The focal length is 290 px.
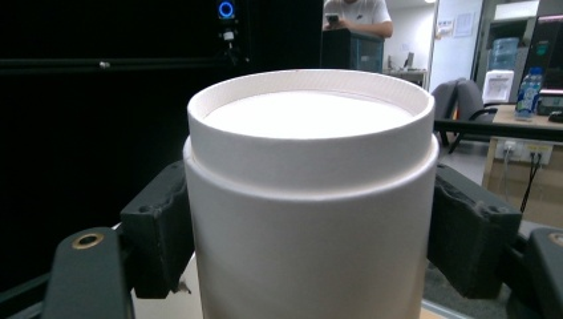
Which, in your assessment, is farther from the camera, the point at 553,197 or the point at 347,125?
the point at 553,197

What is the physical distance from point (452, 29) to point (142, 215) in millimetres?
5056

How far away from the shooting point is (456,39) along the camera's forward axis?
407.2 centimetres

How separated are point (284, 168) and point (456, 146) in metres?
3.778

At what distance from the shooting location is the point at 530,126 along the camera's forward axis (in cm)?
85.3

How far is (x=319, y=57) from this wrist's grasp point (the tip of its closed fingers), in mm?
1169

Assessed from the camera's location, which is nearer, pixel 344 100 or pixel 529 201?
pixel 344 100

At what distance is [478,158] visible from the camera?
2904mm

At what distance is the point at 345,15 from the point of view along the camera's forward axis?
192.7 centimetres

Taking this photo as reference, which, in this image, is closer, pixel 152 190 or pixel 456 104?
pixel 152 190

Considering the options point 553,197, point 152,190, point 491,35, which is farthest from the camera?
point 491,35

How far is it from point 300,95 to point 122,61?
1043 millimetres

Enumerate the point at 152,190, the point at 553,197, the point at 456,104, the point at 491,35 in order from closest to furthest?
the point at 152,190 < the point at 553,197 < the point at 456,104 < the point at 491,35

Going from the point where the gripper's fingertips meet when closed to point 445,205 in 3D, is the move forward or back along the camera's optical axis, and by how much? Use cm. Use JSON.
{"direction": "back", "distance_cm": 3.5}

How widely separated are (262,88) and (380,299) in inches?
2.72

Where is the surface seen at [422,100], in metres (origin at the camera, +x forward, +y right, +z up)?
(0.071, 0.035, 0.015)

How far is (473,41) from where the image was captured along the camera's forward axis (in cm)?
396.4

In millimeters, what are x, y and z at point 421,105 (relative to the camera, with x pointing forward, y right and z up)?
(72, 35, 13)

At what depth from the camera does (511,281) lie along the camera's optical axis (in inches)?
2.57

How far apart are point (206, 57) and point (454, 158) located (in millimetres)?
2790

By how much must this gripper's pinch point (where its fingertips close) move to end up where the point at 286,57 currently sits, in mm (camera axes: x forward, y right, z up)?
(1158, 14, 452)

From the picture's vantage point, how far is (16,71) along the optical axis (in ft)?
2.467

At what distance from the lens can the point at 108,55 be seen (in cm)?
93.3

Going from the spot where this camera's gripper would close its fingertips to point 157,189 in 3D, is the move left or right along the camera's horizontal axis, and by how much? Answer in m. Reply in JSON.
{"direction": "left", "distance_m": 0.042}

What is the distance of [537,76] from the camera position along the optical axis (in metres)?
1.251

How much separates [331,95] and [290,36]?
1.240m

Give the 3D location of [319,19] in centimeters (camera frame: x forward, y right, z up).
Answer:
(113.6, 15.2, 55.2)
